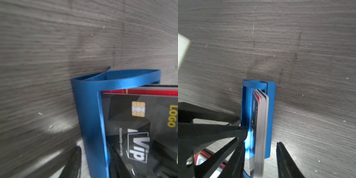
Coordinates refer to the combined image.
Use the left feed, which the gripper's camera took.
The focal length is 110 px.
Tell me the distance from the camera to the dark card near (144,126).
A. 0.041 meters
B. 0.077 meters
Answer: B.
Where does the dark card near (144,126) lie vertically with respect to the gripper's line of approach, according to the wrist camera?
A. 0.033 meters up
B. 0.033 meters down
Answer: A.
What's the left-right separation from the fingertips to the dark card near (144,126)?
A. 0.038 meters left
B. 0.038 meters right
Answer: B.
